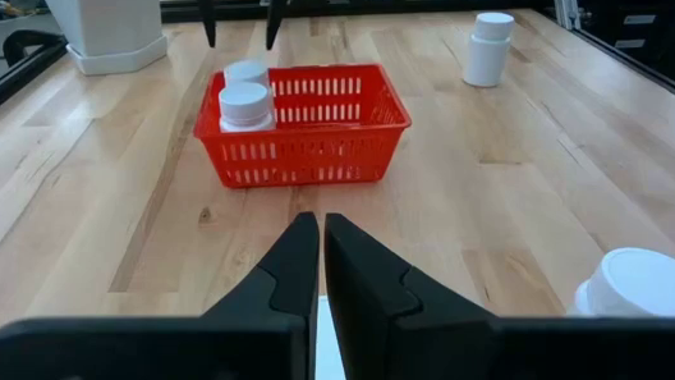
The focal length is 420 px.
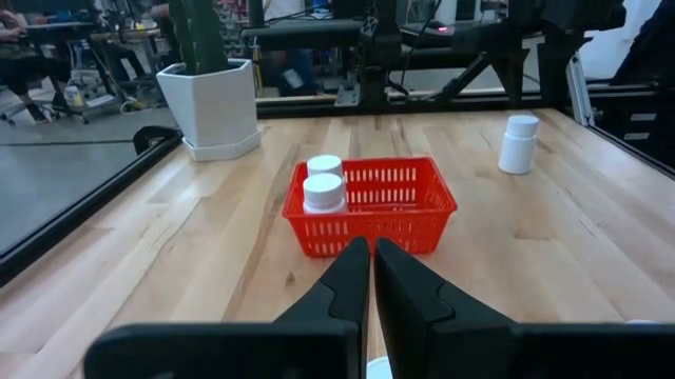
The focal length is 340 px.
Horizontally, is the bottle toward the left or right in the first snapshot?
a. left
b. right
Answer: b
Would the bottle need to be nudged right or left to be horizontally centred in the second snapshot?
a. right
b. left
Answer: b
